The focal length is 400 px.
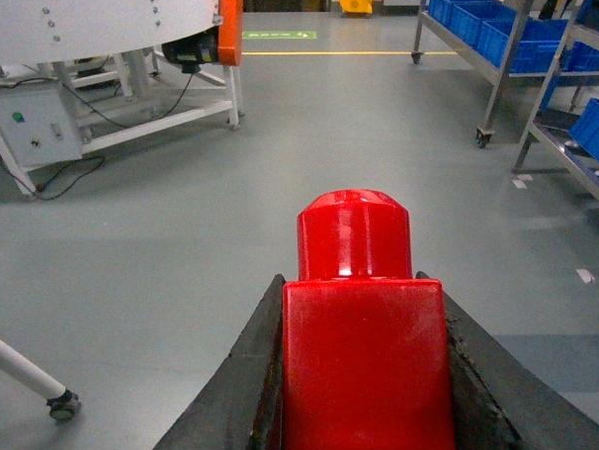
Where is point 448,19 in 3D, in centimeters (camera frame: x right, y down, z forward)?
(100.9, -139.7, 269.6)

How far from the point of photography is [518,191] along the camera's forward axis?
73.88 inches

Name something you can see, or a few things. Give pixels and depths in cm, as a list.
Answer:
- red block (360,313): 7.4 cm

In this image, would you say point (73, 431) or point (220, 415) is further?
point (73, 431)

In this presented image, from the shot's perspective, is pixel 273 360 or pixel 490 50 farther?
pixel 490 50

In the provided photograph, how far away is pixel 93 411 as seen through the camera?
3.516 feet

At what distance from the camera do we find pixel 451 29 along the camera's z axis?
2646 millimetres

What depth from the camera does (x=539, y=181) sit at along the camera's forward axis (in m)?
1.946

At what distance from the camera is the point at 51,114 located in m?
1.663

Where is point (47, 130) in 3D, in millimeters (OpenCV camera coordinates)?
(-1068, -403, 1687)

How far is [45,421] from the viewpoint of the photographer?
1.055 meters

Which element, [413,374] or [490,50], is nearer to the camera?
[413,374]

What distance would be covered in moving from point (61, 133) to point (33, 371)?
1.145 m

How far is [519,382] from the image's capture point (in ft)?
0.214

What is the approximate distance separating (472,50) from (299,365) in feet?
8.742

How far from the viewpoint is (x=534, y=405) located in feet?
0.198

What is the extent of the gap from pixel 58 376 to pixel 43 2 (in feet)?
4.123

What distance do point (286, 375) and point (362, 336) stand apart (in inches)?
0.64
